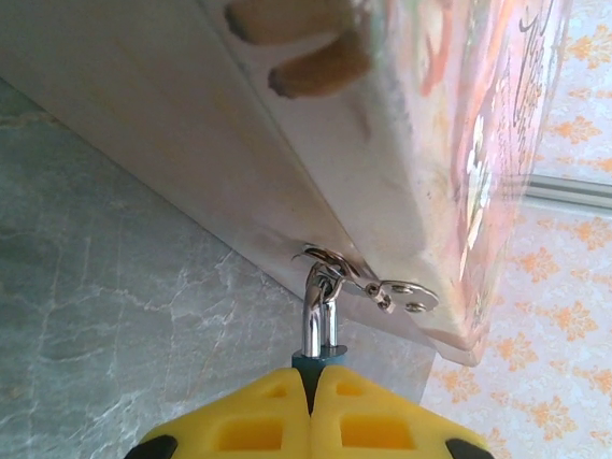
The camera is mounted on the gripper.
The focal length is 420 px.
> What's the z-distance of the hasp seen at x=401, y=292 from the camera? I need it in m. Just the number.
0.104
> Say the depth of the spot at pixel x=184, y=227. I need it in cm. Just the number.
13.8
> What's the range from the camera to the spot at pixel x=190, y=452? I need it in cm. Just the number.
6.0
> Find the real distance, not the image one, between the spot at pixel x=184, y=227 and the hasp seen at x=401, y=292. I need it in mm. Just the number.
73
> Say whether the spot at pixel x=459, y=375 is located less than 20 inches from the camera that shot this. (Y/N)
N.
